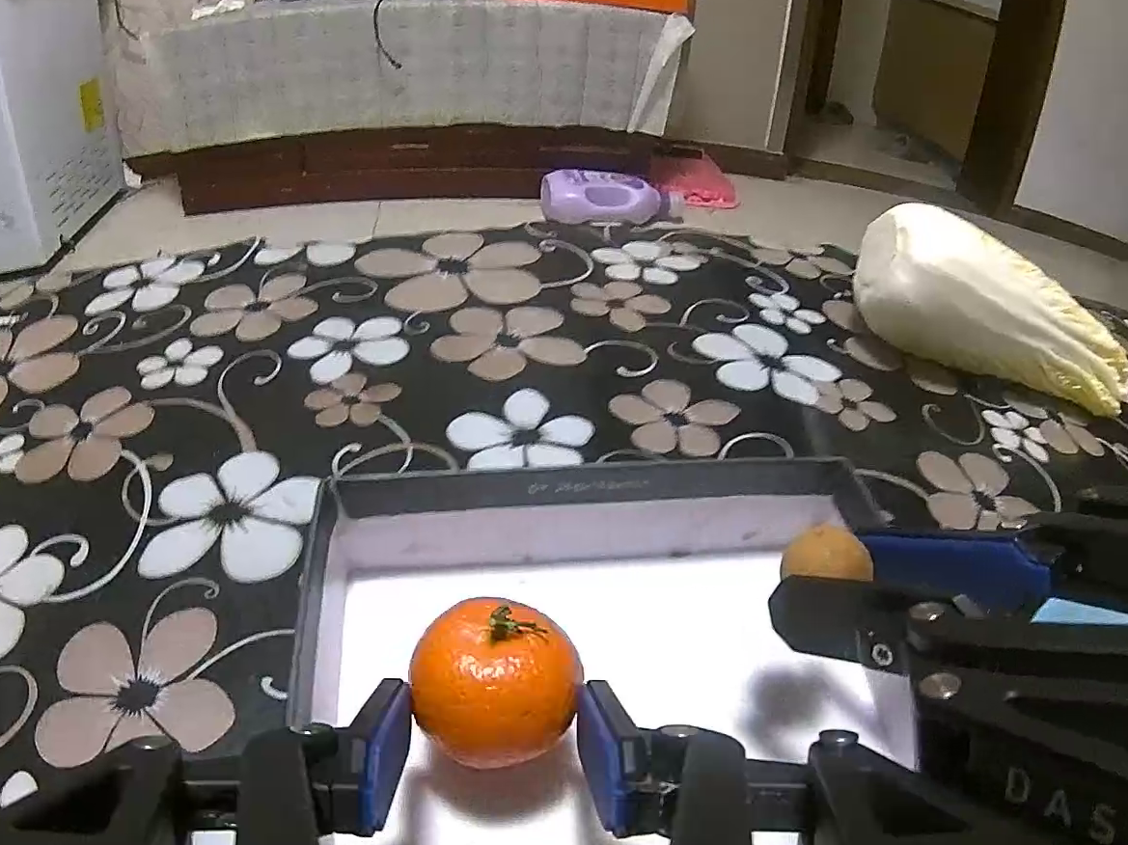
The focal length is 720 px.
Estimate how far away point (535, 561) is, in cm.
24.4
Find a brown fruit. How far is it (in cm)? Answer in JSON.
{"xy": [826, 554], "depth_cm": 16.0}
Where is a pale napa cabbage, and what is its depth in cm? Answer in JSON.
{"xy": [980, 311], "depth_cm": 31.1}
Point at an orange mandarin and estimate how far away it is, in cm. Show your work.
Position in the image: (495, 682)
Endpoints: (486, 598), (507, 766)
Apparent span = √((507 - 486)² + (766 - 598)²) = 169 px
Real span ≈ 3.8 cm
Distance from the camera = focal length · real span / apparent span = 720 · 3.8 / 169 = 16.2 cm
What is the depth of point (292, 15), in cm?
122.5
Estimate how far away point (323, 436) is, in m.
0.296
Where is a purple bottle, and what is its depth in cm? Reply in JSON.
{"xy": [599, 197], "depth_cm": 146.8}
